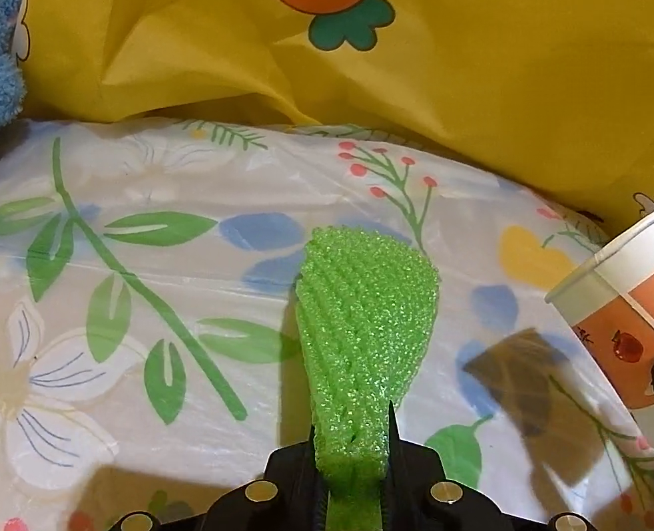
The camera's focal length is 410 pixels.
What's the distance to the floral plastic sheet located at (27, 360) from the camera position (centimeters)? A rough figure will do.
13 centimetres
